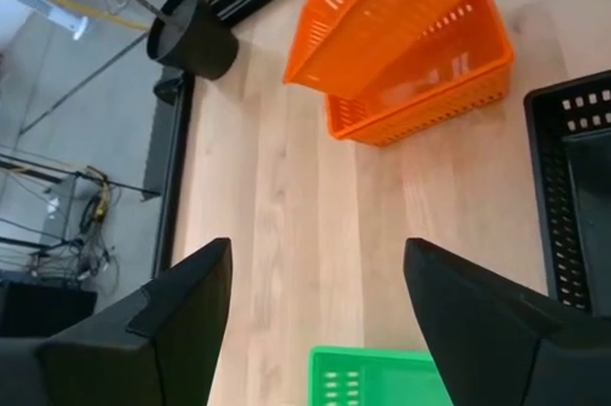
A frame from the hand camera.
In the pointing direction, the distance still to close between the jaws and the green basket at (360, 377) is six inches.
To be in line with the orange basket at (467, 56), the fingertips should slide six inches right.
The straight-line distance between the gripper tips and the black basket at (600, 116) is ten inches.
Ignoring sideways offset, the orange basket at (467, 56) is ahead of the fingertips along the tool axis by eleven inches.
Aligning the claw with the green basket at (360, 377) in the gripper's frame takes two inches right and eight inches down.
